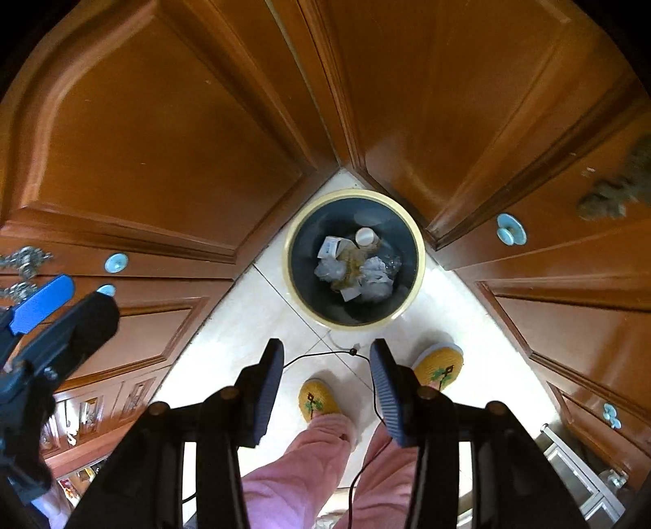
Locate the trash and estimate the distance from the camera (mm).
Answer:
[358,265], 581 mm

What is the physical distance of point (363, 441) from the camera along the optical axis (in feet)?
2.073

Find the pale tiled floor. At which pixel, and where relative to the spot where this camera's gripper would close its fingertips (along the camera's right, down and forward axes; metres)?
[248,326], offset (-0.229, 0.101, 0.577)

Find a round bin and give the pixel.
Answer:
(354, 322)

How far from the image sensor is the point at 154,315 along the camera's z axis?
17.25 inches

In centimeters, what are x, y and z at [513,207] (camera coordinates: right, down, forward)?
(16.5, -6.3, 16.7)

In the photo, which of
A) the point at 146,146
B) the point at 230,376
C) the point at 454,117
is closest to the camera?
the point at 454,117

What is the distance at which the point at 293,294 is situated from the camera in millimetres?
425

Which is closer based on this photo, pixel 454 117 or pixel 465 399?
pixel 454 117

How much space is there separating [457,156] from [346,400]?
0.647 meters

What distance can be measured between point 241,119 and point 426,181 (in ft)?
0.872

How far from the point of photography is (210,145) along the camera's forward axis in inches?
10.81

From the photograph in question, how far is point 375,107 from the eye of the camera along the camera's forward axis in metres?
0.235

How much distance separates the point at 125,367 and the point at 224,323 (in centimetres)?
34.3

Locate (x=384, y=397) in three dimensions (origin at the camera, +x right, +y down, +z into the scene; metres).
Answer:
(0.025, 0.049, 0.094)

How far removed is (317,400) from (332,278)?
13.02 inches

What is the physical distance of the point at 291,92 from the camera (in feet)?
0.947

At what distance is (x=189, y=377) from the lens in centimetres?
75.6

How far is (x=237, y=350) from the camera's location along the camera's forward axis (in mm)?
716

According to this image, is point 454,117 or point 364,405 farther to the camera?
point 364,405
